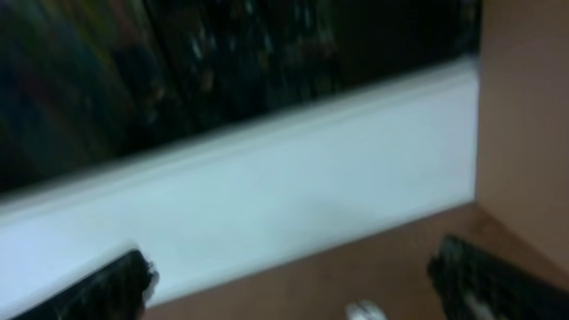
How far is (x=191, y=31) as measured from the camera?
1.871 feet

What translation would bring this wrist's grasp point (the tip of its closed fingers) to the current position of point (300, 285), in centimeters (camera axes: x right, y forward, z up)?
(4.7, 60.5, -27.5)

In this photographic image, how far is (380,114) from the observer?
0.64 m

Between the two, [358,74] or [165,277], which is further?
[165,277]

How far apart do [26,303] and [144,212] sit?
38.9cm

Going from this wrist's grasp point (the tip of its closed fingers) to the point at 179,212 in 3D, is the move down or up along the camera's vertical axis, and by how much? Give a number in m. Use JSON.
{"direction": "down", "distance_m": 0.084}

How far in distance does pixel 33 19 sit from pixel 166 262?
56.5 centimetres

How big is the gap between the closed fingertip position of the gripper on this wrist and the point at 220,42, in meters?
0.58

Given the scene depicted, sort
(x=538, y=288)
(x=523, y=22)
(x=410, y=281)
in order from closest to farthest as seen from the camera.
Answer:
1. (x=538, y=288)
2. (x=523, y=22)
3. (x=410, y=281)

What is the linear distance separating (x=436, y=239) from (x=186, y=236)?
613 mm

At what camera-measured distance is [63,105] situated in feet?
1.92

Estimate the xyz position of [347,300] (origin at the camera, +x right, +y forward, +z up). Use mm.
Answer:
(147, 643, -317)

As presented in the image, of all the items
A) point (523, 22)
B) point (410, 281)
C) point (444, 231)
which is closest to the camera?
point (523, 22)

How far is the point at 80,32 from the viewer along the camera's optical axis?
537 mm

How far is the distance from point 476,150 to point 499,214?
17.1 cm

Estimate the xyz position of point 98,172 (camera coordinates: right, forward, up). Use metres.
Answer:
(-0.395, 0.617, -0.031)

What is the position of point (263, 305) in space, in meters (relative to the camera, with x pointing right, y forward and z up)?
(-0.043, 0.681, -0.348)

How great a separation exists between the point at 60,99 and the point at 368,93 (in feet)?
2.10

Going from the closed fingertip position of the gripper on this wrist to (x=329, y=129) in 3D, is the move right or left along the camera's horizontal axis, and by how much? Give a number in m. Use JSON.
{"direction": "right", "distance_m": 0.104}

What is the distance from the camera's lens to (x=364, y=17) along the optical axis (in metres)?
0.61

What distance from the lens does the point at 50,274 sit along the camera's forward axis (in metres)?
0.66

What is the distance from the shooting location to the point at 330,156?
2.166 ft

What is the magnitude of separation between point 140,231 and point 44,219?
188mm

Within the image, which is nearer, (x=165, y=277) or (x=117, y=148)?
(x=117, y=148)

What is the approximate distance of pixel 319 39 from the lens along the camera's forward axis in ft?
2.01

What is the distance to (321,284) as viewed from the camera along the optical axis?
0.69 meters
